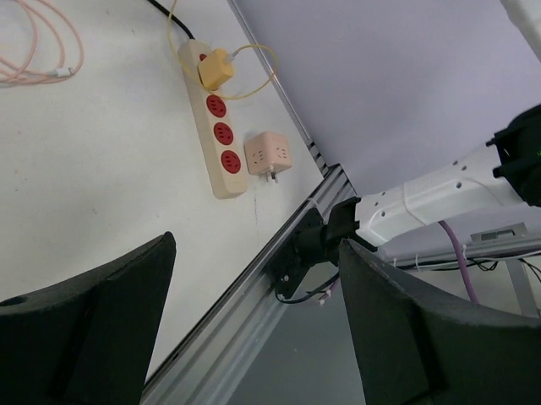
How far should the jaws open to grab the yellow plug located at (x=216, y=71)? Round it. 2 inches
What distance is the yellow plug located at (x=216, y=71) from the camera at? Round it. 19 inches
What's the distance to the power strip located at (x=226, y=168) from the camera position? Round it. 19 inches
